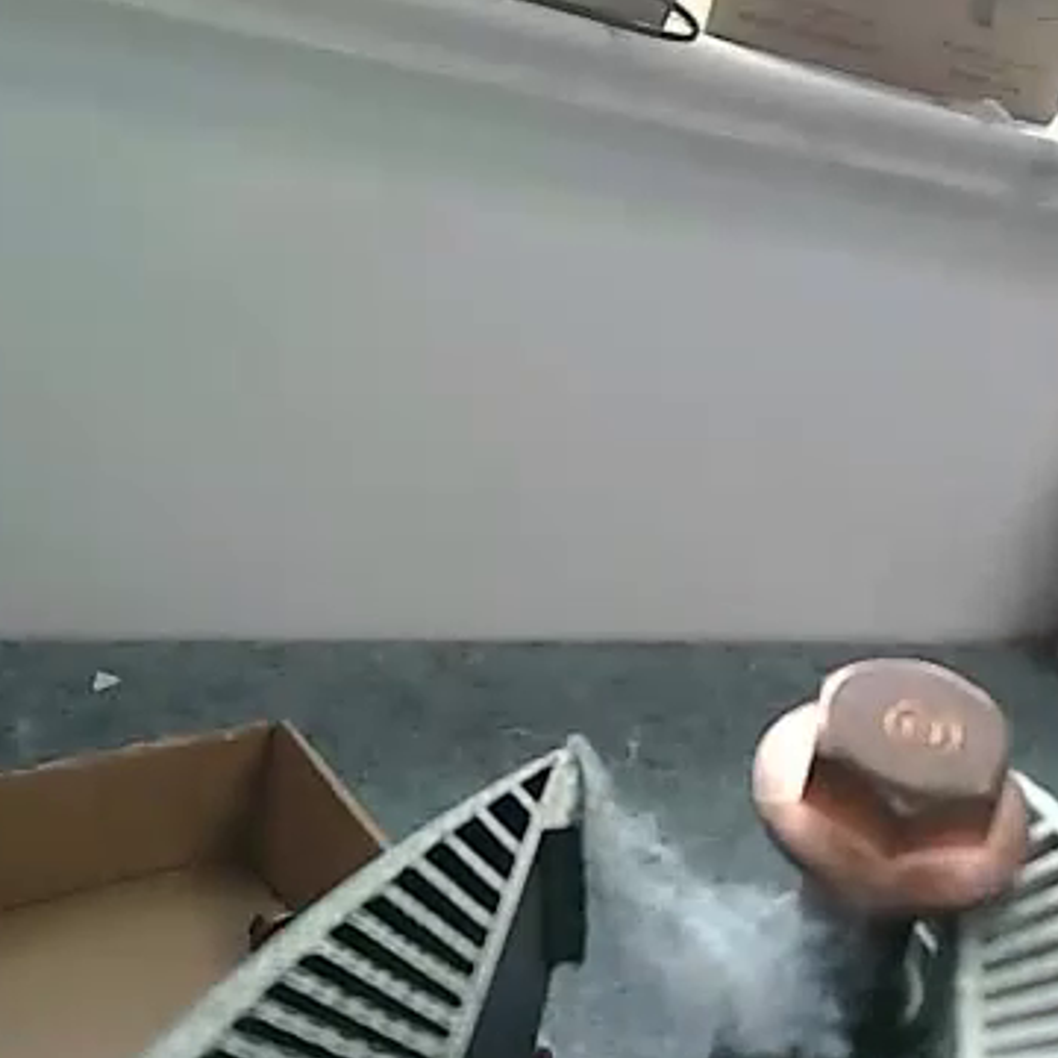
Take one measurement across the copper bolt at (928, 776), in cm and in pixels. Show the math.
Real size ≈ 2.1 cm
Edges: (785, 848), (1006, 738)
Size in pixels = sqrt((1006 - 785)^2 + (848 - 738)^2) = 247 px
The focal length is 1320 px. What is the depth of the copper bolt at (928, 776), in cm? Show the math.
Distance from the camera = focal length * real size / size in pixels = 1320 * 2.1 / 247 = 11.2 cm
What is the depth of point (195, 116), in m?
0.445
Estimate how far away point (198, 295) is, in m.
0.475
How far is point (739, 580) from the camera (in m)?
0.640
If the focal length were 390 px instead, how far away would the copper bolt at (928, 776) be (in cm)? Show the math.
Distance from the camera = focal length * real size / size in pixels = 390 * 2.1 / 247 = 3.3 cm
